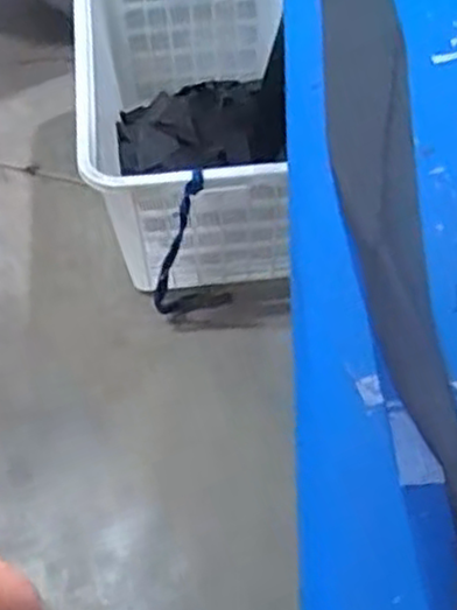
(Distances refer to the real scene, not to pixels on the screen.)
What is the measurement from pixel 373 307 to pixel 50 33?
171.6 cm

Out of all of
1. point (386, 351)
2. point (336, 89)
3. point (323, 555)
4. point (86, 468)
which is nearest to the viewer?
point (323, 555)

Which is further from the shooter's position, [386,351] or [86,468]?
[86,468]

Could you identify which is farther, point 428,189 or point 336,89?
point 336,89

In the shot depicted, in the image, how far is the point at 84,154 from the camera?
1398 millimetres

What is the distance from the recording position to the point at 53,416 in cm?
159.7

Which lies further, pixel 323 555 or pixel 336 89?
pixel 336 89

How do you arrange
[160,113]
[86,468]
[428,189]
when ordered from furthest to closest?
[160,113] → [86,468] → [428,189]

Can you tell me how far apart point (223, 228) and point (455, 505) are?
1.060 m

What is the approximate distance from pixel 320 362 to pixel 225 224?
88.4 cm

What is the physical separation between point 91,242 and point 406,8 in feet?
3.202

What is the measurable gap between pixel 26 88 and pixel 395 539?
1821mm

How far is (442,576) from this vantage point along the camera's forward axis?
21.74 inches

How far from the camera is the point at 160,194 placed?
1424 mm

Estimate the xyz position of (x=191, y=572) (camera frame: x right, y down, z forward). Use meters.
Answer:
(-0.062, 0.449, 1.340)

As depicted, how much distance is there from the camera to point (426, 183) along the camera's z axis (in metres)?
0.796

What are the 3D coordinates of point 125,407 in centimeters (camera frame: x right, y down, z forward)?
(-20.2, 20.1, 159.1)

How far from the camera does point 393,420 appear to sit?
63.7 cm

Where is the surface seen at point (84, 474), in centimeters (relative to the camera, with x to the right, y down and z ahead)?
(-27.0, 31.7, 151.5)

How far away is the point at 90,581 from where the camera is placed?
4.448ft

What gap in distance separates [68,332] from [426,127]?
40.34 inches

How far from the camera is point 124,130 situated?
1.936m

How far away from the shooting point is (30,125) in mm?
2033
